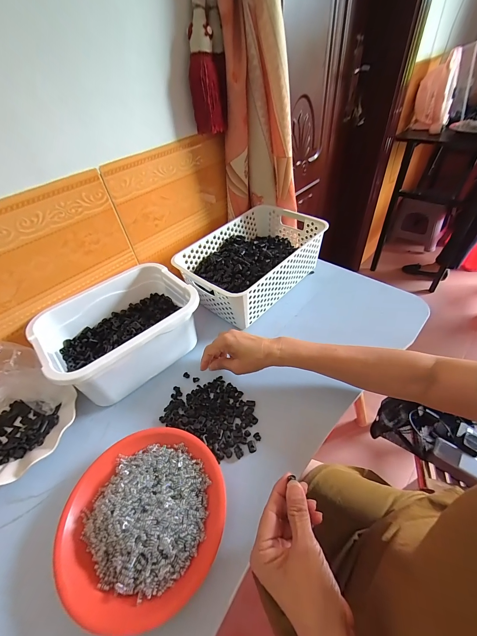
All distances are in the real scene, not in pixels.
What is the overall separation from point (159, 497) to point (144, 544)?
0.045 m

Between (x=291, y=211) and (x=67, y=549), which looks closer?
(x=67, y=549)

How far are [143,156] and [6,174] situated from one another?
416 millimetres

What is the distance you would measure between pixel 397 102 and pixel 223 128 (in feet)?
3.274

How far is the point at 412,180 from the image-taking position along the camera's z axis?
1.371 m

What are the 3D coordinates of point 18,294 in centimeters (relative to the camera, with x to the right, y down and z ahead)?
(-35.1, -3.9, 43.4)

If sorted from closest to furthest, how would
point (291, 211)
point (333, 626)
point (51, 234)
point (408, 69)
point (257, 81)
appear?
point (333, 626), point (51, 234), point (257, 81), point (291, 211), point (408, 69)

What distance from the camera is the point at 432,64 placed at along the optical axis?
1.054 metres

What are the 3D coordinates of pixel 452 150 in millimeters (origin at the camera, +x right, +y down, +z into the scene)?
(952, -747, 1184)

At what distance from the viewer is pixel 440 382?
1.118ft

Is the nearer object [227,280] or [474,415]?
[474,415]

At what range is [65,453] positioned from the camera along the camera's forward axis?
412mm

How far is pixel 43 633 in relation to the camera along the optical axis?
0.275 m

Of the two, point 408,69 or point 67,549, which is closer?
point 67,549

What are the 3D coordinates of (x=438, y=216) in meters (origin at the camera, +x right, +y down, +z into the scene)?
(1.145, -0.584, 1.526)

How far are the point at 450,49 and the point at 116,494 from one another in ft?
5.654

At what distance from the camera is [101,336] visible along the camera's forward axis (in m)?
0.515

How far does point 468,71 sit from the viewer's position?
104.5cm

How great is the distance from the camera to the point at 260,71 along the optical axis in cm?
47.2

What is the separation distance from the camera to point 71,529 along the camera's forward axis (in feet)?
1.070

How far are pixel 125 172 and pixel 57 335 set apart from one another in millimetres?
310

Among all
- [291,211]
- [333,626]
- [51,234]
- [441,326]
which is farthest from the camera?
[441,326]

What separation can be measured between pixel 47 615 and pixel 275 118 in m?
0.781
